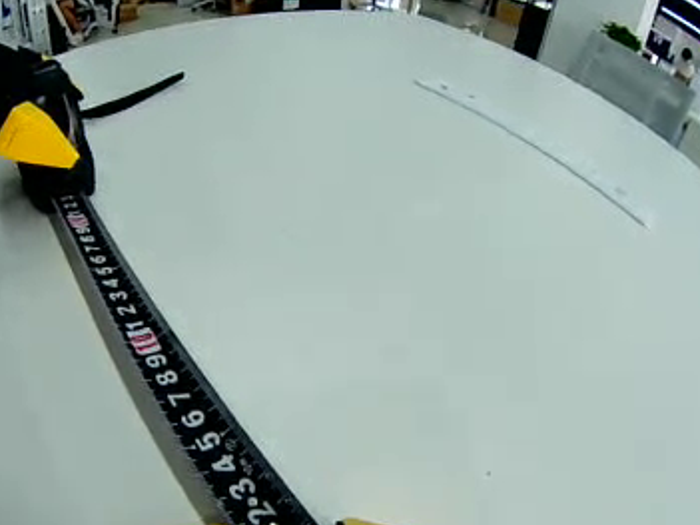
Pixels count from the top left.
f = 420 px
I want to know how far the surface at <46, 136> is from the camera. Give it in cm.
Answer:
17.0 centimetres
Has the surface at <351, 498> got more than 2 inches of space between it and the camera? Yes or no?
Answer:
Yes
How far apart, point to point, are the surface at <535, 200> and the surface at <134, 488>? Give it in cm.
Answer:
31.7 centimetres
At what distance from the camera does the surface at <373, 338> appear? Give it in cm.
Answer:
18.0 centimetres
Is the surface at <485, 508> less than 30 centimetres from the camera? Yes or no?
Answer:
Yes
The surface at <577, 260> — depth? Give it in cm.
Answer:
26.0 centimetres
